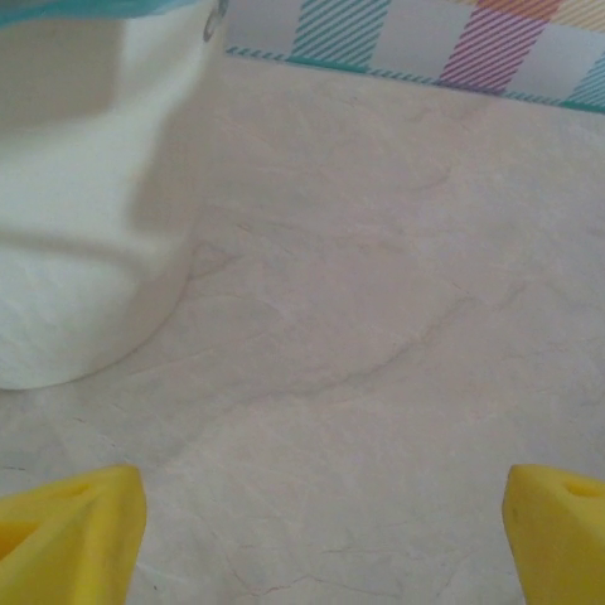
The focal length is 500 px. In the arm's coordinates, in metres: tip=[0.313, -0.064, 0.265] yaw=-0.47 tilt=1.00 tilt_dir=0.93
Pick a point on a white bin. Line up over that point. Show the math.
White bin: at (38, 227)
Where the gripper would land: (223, 558)
Error right in the image ≈ -0.086 m
Error up in the image ≈ 0.091 m
Image right, in the arm's axes = (cos(yaw), sin(yaw)) = (cos(-0.47), sin(-0.47)) = (0.892, -0.453)
Image up, in the arm's axes = (-sin(yaw), cos(yaw)) = (0.453, 0.892)
Move = error right × image right + error up × image up = -0.086 × (0.892, -0.453) + 0.091 × (0.453, 0.892) = (-0.035, 0.120) m
Target = tip + move = (0.313, -0.064) + (-0.035, 0.120) = (0.278, 0.056) m
Distance to move = √((-0.035)² + 0.120²) = 0.125 m
Already lined up (within 0.02 m)? 0.125 ≥ 0.02, so no
